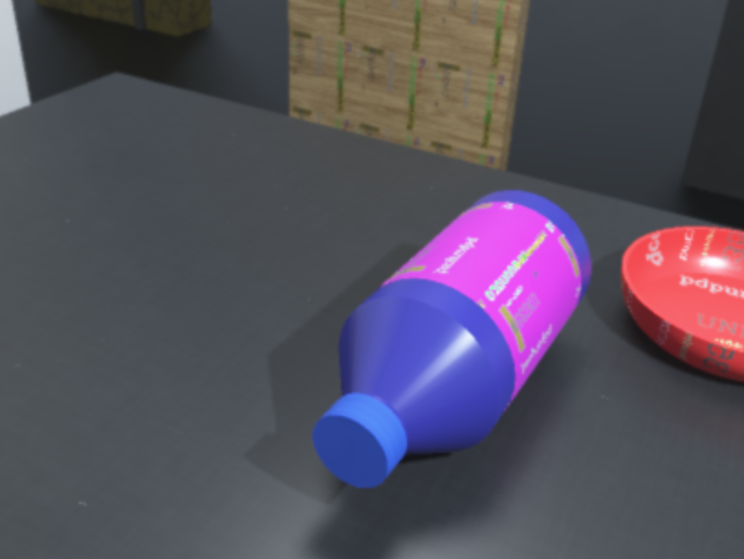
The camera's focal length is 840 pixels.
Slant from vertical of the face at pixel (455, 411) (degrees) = 9
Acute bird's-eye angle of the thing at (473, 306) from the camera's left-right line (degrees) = 59
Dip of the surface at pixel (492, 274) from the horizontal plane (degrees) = 20
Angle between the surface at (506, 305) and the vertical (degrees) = 49
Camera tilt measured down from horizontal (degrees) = 32
